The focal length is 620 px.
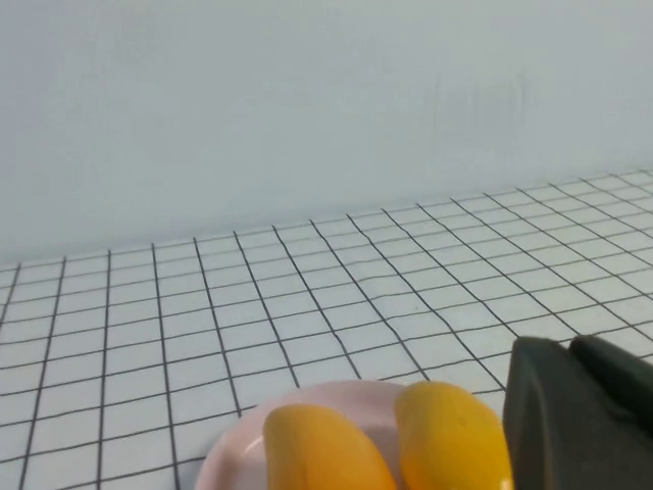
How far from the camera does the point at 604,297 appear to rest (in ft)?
1.892

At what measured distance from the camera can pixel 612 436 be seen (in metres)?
0.076

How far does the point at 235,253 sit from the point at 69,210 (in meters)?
0.189

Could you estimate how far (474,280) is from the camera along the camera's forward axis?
0.616m

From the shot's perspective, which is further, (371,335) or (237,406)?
(371,335)

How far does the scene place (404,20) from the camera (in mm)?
696

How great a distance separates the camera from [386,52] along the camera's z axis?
70.8 cm

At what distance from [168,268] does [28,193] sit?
0.565 ft

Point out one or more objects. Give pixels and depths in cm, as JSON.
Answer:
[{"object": "fruit", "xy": [449, 438], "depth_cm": 32.7}]

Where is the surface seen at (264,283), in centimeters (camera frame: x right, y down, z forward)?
(-6.0, 2.5, 63.3)

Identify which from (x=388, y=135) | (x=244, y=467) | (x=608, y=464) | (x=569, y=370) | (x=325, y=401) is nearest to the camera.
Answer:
(x=608, y=464)

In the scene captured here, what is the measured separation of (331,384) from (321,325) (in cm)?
11.3

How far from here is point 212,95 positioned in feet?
2.234

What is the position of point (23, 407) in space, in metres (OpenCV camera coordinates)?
(-0.227, 0.113, 0.474)

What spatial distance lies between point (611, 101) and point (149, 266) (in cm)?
62.0

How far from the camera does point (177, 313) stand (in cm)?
58.6

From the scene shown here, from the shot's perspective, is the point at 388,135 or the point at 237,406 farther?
the point at 388,135

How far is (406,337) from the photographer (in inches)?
20.77
